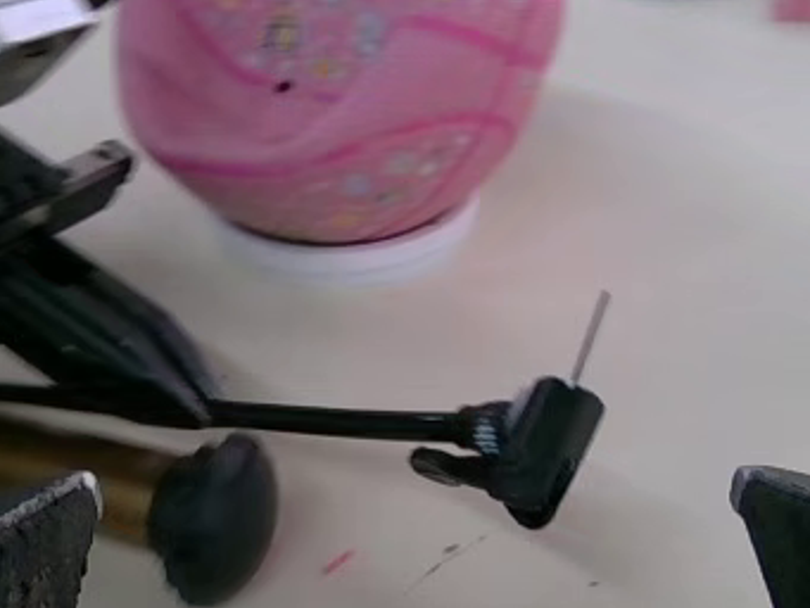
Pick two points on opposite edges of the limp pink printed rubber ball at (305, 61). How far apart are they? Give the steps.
True size: about 16.0 cm
Edges: (119, 61), (549, 61)
Size in pixels = 549 - 119 = 430 px
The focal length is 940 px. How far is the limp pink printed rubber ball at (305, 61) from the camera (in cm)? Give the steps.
Depth = focal length * true size / size in pixels = 940 * 16.0 / 430 = 35.0 cm
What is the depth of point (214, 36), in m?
0.359
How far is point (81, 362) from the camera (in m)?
0.248
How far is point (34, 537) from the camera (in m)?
0.084
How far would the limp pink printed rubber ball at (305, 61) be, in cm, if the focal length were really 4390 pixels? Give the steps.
Depth = focal length * true size / size in pixels = 4390 * 16.0 / 430 = 163.3 cm
